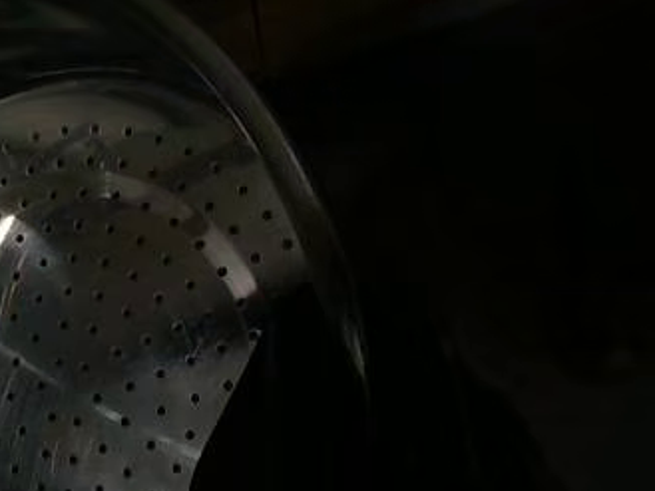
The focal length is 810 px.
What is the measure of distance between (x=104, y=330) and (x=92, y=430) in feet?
0.070

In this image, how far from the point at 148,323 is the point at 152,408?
18mm

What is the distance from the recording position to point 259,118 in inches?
3.58

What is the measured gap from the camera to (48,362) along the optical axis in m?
0.172

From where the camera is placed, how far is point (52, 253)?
17.2 cm

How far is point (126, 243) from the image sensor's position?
0.170m

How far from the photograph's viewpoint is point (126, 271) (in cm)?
16.9

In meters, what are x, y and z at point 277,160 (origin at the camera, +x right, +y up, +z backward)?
(-0.006, 0.010, -0.091)

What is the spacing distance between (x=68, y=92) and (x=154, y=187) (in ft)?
0.096

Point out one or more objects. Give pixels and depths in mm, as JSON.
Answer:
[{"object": "perforated steel colander", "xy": [40, 358], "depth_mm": 172}]

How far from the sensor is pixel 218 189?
16.5 centimetres

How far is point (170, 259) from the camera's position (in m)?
0.169

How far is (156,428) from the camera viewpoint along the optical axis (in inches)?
6.58

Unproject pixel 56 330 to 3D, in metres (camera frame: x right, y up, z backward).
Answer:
(-0.058, -0.018, -0.171)
